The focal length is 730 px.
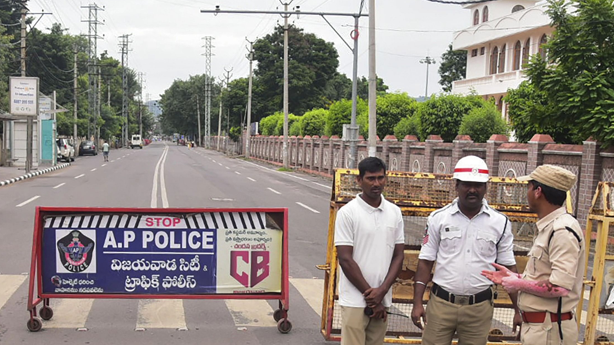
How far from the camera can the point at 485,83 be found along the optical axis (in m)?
54.6

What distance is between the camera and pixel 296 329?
783 centimetres

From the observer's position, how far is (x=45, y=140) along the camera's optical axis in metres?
45.8

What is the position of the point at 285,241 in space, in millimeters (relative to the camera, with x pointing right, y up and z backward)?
(-233, -743, -7791)

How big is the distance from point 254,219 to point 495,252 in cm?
362

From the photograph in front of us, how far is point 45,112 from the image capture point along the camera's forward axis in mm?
44670

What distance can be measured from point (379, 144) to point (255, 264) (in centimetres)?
2700

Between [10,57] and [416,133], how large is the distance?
37641 mm

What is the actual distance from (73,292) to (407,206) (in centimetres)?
365

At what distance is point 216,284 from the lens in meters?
7.78

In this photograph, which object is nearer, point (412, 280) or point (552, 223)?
point (552, 223)

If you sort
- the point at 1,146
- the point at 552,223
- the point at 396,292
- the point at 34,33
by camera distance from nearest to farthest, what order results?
the point at 552,223
the point at 396,292
the point at 1,146
the point at 34,33

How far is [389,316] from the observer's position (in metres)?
7.99

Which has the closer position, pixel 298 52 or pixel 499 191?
pixel 499 191

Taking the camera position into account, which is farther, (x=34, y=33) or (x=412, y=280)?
(x=34, y=33)

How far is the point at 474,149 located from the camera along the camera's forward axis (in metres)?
24.3

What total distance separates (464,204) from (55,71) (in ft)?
247

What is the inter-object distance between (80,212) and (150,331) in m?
1.49

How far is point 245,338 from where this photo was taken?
7.35 meters

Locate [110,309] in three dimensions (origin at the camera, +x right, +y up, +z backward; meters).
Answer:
(-2.33, -1.62, -8.36)

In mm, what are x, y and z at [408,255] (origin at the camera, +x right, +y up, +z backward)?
(1011, -846, -7512)

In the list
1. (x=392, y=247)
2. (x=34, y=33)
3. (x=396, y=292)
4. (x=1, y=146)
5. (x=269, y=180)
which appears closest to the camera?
(x=392, y=247)

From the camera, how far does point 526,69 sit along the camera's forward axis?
20050 mm
